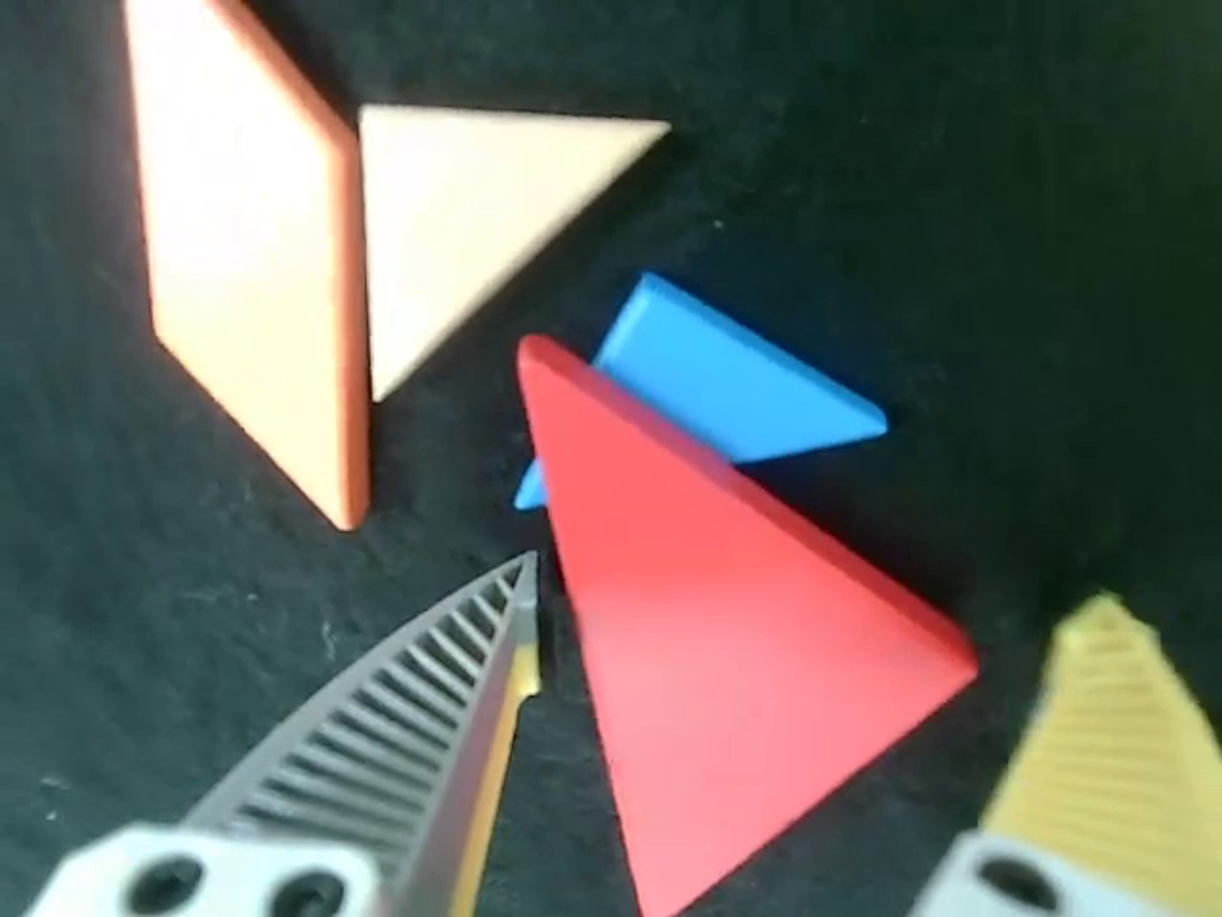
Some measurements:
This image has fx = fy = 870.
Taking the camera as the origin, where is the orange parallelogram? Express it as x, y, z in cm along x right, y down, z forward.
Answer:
(-4.0, -3.4, 10.2)
